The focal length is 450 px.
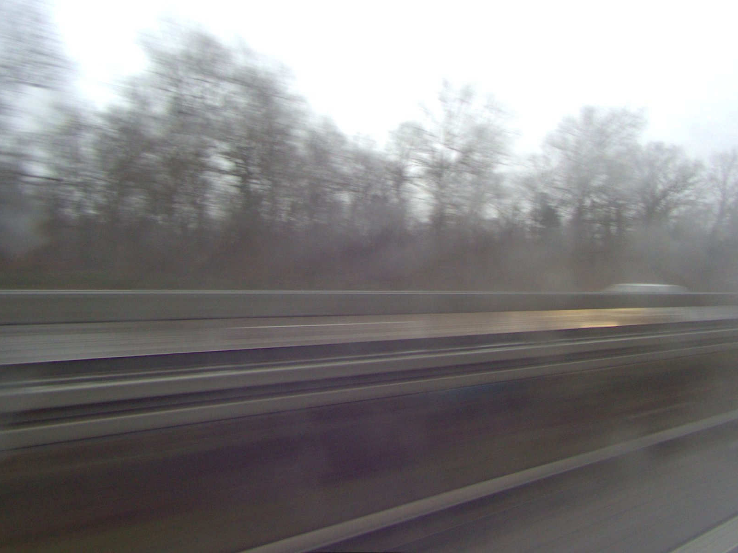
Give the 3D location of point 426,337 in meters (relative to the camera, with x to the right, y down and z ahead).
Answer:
(0.62, 0.64, 4.96)

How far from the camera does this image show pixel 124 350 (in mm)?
3347

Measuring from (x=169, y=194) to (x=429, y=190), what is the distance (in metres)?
23.4

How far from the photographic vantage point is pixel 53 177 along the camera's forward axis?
24.3 meters

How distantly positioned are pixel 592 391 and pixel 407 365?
287 cm

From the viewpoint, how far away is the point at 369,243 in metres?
41.9

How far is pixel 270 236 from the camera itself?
3033cm

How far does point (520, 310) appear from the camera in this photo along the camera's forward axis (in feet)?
15.4

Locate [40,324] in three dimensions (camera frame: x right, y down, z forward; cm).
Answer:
(-192, 27, 262)

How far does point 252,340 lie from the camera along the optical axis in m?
3.78

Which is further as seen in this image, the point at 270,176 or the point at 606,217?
the point at 606,217

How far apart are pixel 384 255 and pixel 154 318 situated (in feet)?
114

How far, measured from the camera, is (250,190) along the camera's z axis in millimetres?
29916

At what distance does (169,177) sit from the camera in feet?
101

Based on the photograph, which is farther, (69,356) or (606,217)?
(606,217)

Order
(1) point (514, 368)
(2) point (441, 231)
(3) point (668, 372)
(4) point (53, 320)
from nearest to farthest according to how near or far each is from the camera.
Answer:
(4) point (53, 320) < (1) point (514, 368) < (3) point (668, 372) < (2) point (441, 231)

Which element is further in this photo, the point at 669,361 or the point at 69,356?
the point at 669,361

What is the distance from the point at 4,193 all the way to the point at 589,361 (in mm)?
31449

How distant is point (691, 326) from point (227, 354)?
7284 millimetres

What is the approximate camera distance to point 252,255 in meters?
31.7

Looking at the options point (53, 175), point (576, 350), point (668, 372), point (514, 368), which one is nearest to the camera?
point (514, 368)

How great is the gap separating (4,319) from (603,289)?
601 centimetres

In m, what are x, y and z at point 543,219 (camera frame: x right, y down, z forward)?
(18.94, -6.02, 49.94)
